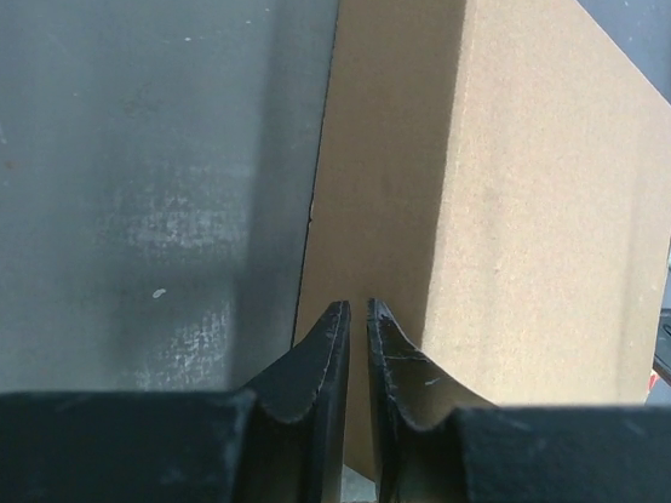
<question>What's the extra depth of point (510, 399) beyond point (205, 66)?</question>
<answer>37 millimeters</answer>
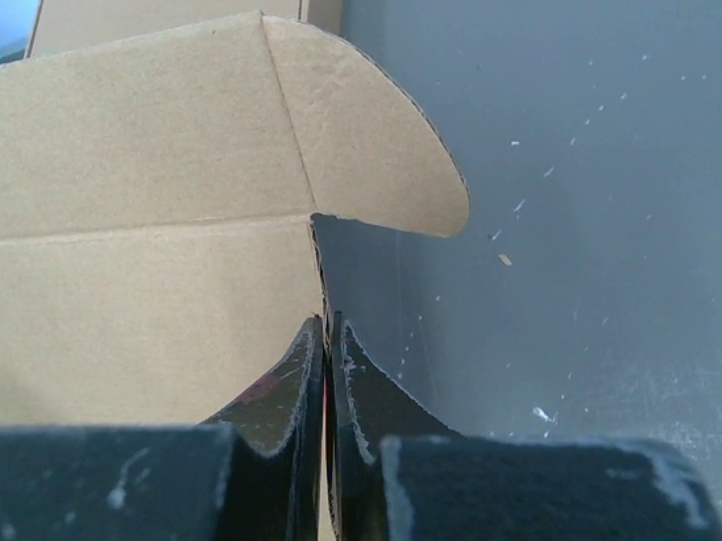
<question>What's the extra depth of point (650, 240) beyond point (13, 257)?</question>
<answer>98 millimeters</answer>
